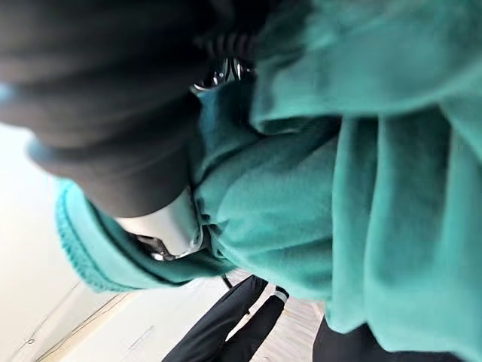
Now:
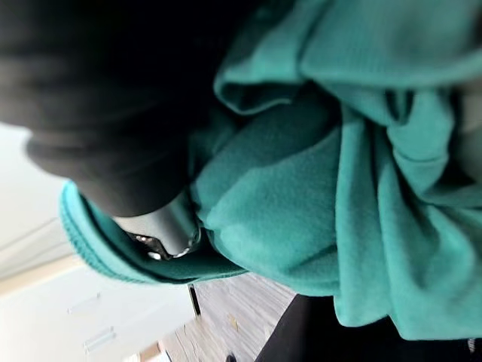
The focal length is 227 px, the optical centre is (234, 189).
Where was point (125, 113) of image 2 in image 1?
on the gripper
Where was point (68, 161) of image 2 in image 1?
on the gripper
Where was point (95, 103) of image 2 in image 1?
on the gripper
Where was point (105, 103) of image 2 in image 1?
on the gripper
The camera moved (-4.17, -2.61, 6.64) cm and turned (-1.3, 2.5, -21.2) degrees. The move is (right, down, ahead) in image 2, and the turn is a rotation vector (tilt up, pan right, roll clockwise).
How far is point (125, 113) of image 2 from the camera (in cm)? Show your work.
Same point in image 1: it moves with the camera, so can't triangulate
Depth ≈ 6.7 cm
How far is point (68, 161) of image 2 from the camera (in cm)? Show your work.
Same point in image 1: it moves with the camera, so can't triangulate
Depth ≈ 7.6 cm
